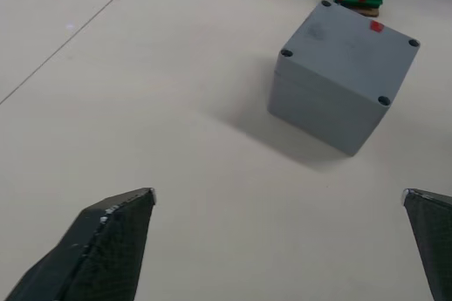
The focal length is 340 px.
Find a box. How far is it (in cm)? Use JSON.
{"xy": [344, 77], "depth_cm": 22.1}
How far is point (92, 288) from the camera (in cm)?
6.1
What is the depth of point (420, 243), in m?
0.093
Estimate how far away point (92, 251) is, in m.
0.062
